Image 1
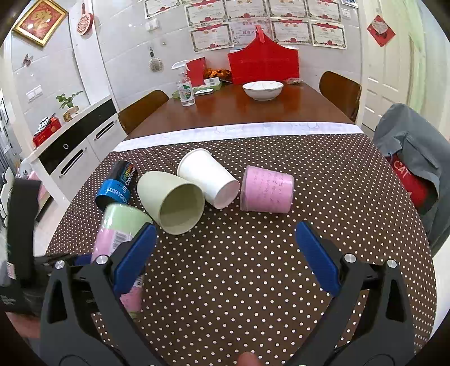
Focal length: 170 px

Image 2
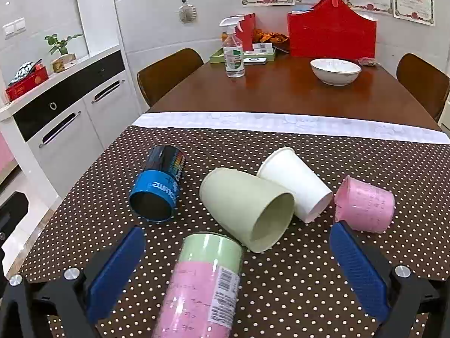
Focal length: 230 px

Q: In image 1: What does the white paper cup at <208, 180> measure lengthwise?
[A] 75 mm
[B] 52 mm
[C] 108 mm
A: C
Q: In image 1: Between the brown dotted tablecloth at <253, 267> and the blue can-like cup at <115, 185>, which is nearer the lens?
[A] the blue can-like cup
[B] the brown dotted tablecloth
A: B
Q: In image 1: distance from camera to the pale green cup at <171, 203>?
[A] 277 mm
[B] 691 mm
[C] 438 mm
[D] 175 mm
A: A
